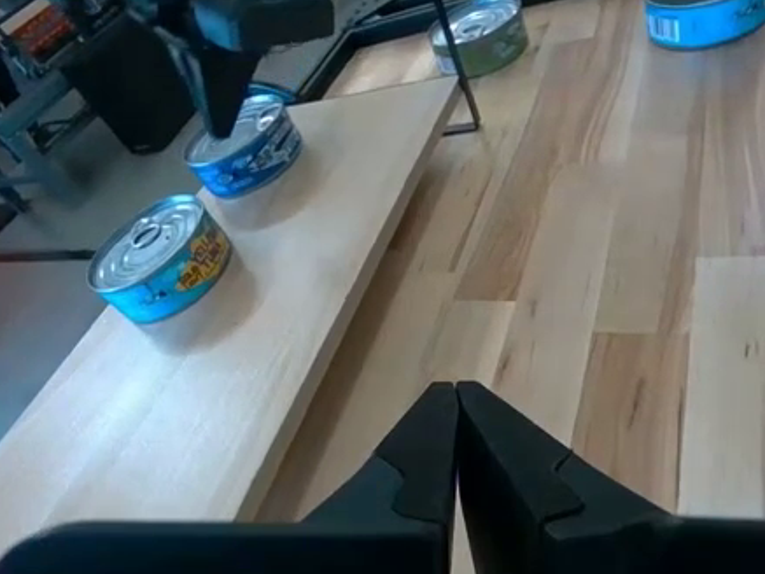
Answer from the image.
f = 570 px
Could you tell me whether the can located at (161, 261) would fit into a gap 5 centimetres wide? Answer: no
What depth would a depth sensor at the camera report for the blue-label tin located at (681, 25)? A rough figure will do. Say it as you would aloud. Answer: thirty-nine centimetres
